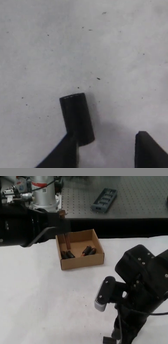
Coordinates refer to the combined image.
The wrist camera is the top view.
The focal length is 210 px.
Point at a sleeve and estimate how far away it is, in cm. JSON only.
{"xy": [76, 118], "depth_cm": 14.0}
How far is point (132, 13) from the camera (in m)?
0.148
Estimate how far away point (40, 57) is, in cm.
15.4
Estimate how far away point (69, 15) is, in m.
0.151
